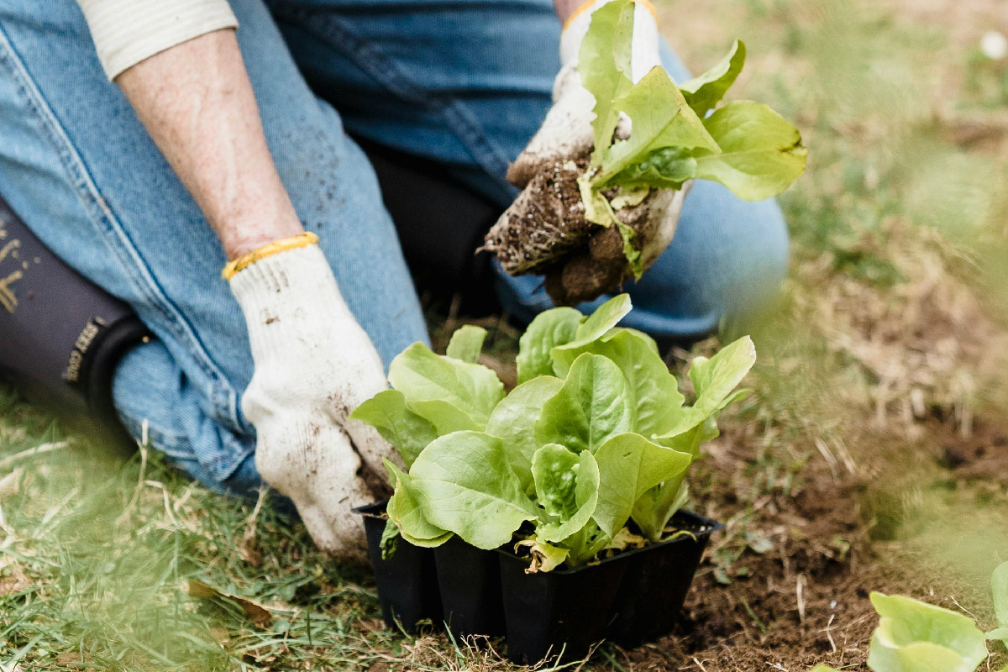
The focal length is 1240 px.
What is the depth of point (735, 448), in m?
0.996
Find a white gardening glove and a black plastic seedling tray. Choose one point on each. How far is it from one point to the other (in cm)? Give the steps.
White gardening glove: pixel (309, 391), depth ≈ 80.6 cm
Black plastic seedling tray: pixel (538, 599), depth ≈ 68.7 cm
Offset across the image ≈ 18.2 cm
Depth offset = 80.6 - 68.7 = 11.9 cm
Total distance = √(offset across the image² + depth offset²) = √(18.2² + 11.9²) = 21.7 cm
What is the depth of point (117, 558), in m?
0.816
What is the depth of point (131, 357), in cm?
95.6
